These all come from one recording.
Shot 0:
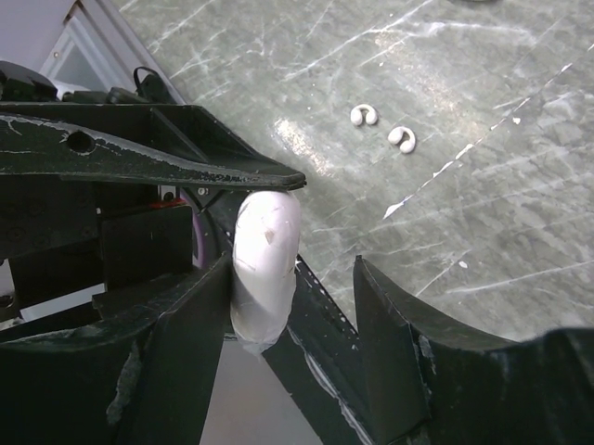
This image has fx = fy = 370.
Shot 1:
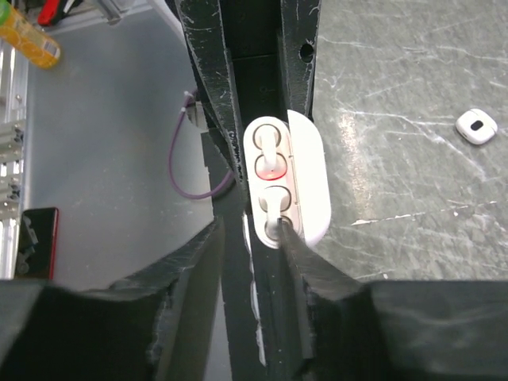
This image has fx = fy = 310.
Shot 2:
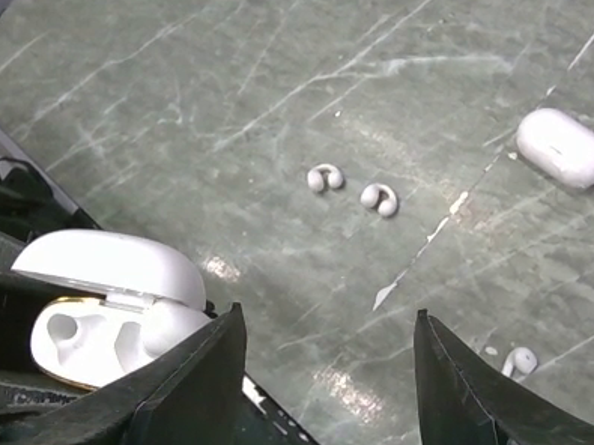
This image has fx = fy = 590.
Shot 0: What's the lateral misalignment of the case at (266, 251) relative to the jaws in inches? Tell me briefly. 0.3 inches to the left or so.
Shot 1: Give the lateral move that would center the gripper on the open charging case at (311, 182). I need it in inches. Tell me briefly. 1.2 inches to the right, roughly.
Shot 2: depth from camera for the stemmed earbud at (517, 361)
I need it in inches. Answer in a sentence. The depth is 15.6 inches.
